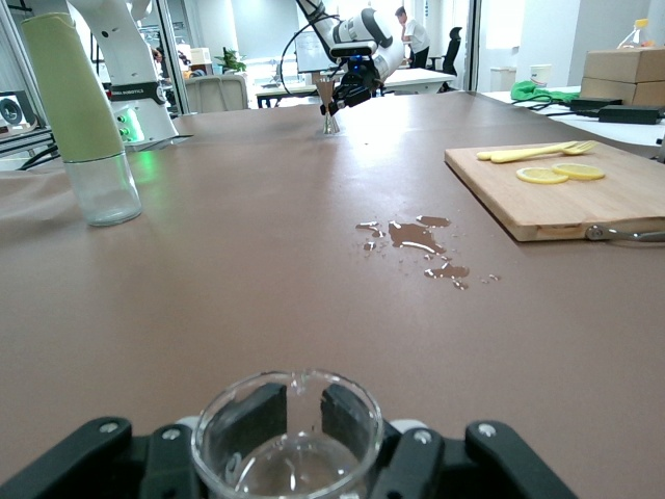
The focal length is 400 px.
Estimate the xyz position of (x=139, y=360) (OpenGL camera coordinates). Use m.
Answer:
(-0.129, -0.072, -0.263)

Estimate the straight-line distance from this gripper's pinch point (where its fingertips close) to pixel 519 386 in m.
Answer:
0.12

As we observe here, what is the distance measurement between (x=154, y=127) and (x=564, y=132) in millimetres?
950

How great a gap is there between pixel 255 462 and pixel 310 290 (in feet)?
0.67

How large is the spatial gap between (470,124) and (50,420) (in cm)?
95.7

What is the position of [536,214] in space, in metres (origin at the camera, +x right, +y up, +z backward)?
(0.193, 0.035, -0.384)

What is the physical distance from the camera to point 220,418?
0.380 ft

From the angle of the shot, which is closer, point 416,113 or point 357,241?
point 357,241

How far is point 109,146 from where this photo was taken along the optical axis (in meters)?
0.49

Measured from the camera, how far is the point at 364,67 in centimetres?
94.9

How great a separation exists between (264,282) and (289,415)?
0.701 ft

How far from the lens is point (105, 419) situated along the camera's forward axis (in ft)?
0.34

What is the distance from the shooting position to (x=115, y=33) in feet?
2.98

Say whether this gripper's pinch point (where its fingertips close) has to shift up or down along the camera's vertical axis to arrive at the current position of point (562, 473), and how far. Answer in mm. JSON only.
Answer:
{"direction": "down", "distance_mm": 36}

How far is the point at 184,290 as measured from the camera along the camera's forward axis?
343 millimetres

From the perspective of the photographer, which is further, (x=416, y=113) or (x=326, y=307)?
(x=416, y=113)

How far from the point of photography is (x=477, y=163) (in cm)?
56.3

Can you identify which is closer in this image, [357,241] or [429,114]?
[357,241]

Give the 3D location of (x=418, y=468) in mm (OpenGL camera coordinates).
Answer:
(21, -55, -100)

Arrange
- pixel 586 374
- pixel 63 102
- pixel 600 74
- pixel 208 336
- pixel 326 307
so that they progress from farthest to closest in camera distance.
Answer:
1. pixel 600 74
2. pixel 63 102
3. pixel 326 307
4. pixel 208 336
5. pixel 586 374

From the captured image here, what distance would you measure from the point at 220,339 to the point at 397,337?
0.395 feet

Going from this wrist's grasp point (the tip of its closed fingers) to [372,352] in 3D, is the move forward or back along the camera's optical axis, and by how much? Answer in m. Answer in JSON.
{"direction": "forward", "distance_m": 0.088}

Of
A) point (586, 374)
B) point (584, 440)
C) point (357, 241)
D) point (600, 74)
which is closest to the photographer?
point (584, 440)

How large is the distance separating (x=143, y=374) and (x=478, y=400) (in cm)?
19.9

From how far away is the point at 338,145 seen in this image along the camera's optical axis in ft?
2.80

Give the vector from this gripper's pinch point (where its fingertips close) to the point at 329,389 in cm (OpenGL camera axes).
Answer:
(0.9, 1.3, 2.6)

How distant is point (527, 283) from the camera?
31.0 cm
